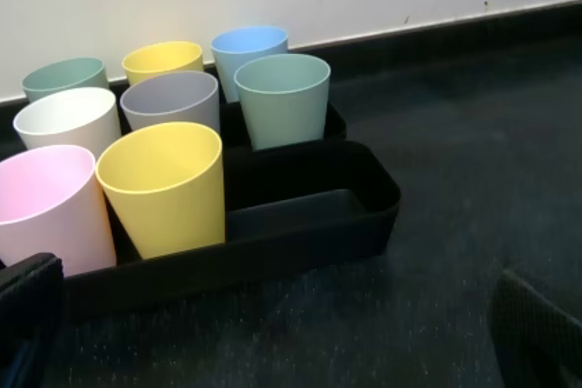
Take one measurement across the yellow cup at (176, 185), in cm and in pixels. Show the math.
True span ≈ 6.9 cm
Endpoints: (109, 200), (222, 176)
Apparent span = √((222 − 109)² + (200 − 176)²) = 116 px
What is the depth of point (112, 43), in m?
0.504
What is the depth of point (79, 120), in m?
0.386
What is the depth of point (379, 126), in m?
0.447
